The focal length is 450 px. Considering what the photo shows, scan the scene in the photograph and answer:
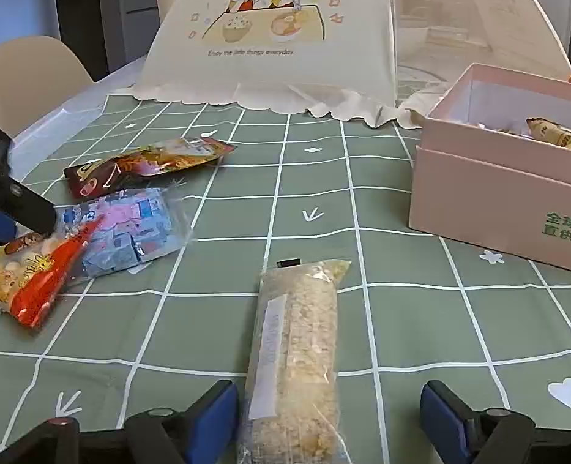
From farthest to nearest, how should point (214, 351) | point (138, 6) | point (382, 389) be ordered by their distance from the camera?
point (138, 6) → point (214, 351) → point (382, 389)

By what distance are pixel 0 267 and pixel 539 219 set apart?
0.959 ft

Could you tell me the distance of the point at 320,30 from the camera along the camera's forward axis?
1.513 feet

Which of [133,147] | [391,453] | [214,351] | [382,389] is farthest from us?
[133,147]

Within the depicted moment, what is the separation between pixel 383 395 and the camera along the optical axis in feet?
0.521

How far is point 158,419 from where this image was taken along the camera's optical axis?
0.290ft

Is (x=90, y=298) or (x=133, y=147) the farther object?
(x=133, y=147)

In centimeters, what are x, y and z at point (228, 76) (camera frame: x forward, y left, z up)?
(50.9, 6.8, 18.2)

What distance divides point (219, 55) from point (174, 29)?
9.8 centimetres

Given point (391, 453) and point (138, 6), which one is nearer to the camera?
point (391, 453)

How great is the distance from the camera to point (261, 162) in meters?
0.349

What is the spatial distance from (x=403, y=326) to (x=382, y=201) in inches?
4.44

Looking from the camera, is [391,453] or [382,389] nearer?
[391,453]

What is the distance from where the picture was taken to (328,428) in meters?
0.120

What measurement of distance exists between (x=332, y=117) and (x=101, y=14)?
13.068 ft

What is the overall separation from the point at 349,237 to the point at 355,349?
0.084 metres

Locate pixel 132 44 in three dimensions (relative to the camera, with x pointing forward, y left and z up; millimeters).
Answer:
(3753, 1410, 1726)

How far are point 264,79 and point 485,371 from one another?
1.337 ft

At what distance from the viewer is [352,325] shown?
192mm

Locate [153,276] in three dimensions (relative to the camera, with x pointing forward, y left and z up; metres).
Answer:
(0.231, 0.069, -0.022)

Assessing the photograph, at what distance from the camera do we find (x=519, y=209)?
0.217 meters

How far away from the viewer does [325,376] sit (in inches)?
5.45

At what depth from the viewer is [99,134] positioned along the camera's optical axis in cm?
45.1
